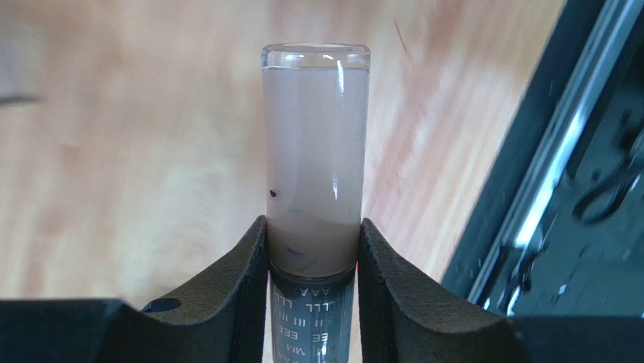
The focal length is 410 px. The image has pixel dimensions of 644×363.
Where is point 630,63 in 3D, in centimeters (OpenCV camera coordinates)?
(19.5, -7.5, 25.6)

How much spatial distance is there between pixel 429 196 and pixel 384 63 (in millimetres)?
93

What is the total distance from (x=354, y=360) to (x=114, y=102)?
243 mm

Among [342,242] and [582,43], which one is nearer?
[342,242]

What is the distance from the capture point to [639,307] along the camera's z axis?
0.30m

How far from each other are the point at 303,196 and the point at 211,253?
177 millimetres

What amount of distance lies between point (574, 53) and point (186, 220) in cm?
27.6

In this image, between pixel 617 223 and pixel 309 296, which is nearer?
pixel 309 296

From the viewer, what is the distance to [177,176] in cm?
26.2

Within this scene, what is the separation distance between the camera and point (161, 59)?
0.801 feet

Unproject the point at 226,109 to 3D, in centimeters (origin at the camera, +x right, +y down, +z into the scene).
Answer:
(-6.0, -4.5, 25.4)

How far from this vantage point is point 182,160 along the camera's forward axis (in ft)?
0.85

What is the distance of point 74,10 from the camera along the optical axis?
0.768 feet

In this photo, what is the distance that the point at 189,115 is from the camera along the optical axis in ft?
0.83

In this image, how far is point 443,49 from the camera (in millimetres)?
255

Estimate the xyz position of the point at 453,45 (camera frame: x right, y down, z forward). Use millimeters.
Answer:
(83, -85, 255)

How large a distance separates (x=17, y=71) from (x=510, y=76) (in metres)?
0.31

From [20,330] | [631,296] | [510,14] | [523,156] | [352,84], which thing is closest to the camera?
[20,330]

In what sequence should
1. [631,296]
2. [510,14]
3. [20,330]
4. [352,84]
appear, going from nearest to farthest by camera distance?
[20,330] → [352,84] → [510,14] → [631,296]

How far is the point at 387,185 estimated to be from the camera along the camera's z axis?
274 mm

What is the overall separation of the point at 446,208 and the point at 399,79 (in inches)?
3.70

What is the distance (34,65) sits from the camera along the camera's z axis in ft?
0.79
